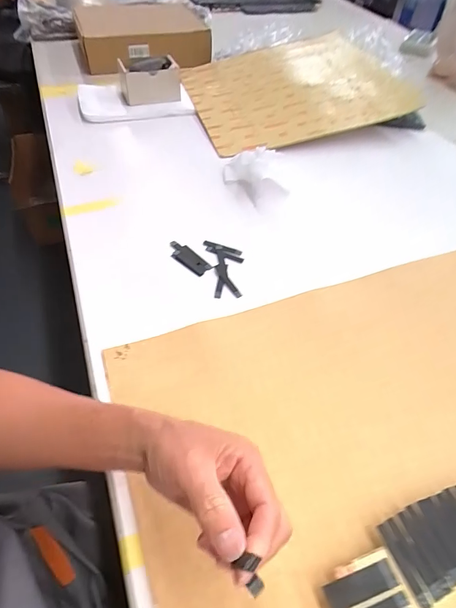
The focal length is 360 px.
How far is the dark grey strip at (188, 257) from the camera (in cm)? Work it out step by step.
Opposite edges: (170, 243), (206, 272)
Physical size ≈ 6.7 cm
Size in the image = √((206 - 170)² + (272 - 243)²) = 46 px
Depth = focal length · physical size / size in the image = 360 · 6.7 / 46 = 52.4 cm
